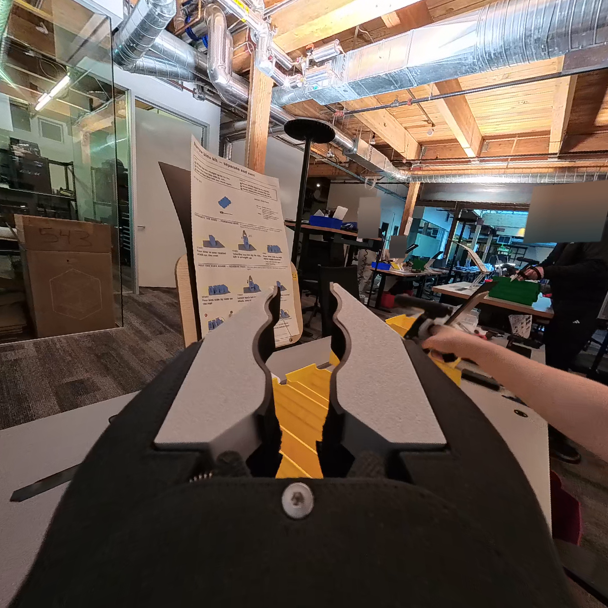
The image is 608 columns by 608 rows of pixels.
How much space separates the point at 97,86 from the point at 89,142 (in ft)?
1.560

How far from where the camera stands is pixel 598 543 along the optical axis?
1190 millimetres

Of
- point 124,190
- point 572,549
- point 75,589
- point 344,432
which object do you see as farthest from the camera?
point 124,190

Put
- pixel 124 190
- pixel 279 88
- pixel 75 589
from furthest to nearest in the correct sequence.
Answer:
pixel 124 190 → pixel 279 88 → pixel 75 589

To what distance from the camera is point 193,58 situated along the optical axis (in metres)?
2.938

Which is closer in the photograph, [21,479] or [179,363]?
[179,363]

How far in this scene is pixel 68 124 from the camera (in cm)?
262.2

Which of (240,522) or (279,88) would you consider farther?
(279,88)

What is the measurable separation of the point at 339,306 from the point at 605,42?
306.3cm

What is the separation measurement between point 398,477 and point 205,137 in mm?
4830

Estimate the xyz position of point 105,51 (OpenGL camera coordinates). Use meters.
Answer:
(-1.507, 1.908, -2.138)

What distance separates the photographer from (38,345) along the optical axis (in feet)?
6.957

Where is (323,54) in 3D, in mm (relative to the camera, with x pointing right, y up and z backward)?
(193, 2424, -2723)

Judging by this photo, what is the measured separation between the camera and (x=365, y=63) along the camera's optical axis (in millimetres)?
2597

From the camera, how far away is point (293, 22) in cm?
255.8

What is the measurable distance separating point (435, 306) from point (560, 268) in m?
1.802

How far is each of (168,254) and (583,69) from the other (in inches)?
186.27

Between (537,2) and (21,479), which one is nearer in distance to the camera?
(21,479)

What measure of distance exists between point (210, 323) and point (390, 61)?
3.035 meters

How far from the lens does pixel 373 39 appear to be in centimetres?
323.9

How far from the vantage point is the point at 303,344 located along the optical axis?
3.449 feet

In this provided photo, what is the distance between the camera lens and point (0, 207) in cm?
268.6

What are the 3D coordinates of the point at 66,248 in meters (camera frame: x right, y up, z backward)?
(-1.877, 0.430, -2.188)
